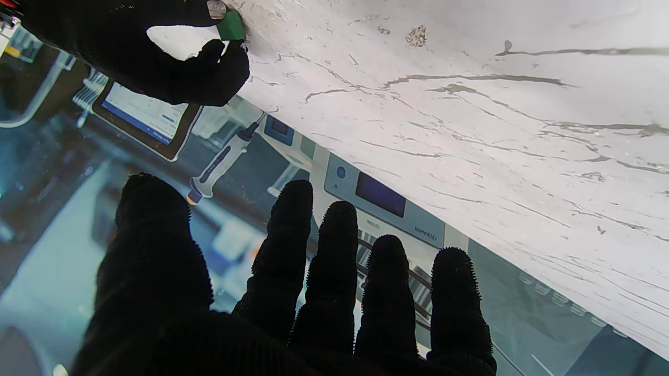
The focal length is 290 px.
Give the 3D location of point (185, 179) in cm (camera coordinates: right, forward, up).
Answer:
(-36.3, 74.5, 4.4)

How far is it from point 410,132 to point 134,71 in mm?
217

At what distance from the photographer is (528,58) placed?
10.5 centimetres

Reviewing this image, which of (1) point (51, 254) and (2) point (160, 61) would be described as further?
(1) point (51, 254)

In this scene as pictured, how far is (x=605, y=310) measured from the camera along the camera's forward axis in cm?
36.0

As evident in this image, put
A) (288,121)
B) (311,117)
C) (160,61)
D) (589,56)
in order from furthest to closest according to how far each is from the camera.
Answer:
(288,121), (311,117), (160,61), (589,56)

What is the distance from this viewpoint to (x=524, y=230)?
27.7 cm

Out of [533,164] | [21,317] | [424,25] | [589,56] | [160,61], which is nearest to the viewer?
[589,56]

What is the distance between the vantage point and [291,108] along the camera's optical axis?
40.9 cm

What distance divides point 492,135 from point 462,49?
6.4cm

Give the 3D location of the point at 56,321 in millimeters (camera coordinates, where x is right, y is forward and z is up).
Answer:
(-676, 706, -315)

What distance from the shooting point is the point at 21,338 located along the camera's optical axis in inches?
27.59

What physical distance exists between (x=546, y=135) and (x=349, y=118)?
183 millimetres

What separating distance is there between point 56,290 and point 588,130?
1.036m

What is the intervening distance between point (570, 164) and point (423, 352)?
1.957 feet

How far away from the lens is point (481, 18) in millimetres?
102

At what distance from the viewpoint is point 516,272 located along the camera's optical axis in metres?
0.612

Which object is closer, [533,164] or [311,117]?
[533,164]

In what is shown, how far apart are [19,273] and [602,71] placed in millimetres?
1131

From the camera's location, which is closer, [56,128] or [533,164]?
[533,164]

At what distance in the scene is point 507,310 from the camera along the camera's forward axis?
599 mm

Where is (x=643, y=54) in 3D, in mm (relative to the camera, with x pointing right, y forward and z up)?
(92, 80, 41)

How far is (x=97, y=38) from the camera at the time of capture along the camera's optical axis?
189mm
